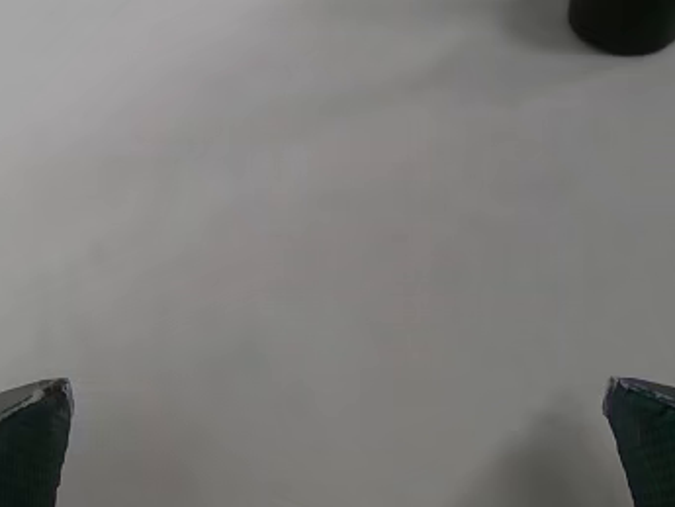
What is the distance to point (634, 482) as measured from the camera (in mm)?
93

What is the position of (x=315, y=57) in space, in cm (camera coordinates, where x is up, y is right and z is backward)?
(4.2, -0.5, -17.1)

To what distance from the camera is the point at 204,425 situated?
11.4 centimetres

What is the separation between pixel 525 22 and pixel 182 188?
81 millimetres

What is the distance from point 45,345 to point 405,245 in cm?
6.4

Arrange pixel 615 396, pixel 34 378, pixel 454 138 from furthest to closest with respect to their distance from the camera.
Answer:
pixel 454 138 → pixel 34 378 → pixel 615 396

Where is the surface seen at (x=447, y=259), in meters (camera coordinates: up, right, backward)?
(-0.001, 0.018, -0.132)

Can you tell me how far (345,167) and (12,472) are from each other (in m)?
0.089

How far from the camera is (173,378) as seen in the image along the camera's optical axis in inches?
4.74

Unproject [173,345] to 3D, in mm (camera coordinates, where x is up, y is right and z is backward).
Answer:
(-15, -27, -125)

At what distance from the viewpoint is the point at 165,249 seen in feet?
0.456

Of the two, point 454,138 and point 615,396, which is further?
point 454,138

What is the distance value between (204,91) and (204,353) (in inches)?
2.65

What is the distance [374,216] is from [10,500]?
0.082 metres

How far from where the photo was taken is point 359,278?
13.1 cm

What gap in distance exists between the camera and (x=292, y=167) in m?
0.150

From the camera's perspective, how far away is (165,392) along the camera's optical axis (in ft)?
0.389

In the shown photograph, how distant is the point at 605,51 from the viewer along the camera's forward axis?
0.542ft

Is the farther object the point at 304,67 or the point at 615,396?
the point at 304,67

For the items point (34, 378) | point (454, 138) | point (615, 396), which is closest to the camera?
point (615, 396)

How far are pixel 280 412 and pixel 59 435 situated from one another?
35 millimetres

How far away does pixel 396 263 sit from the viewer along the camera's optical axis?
0.132 metres
